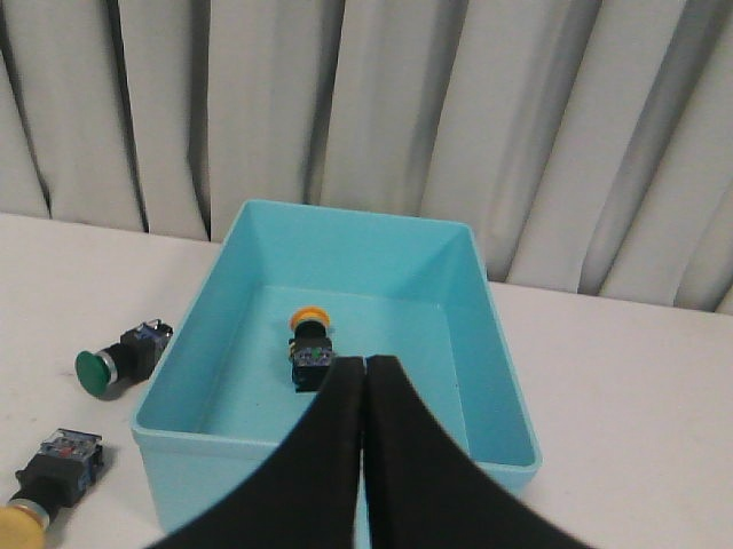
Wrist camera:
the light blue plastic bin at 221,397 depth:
471 mm.
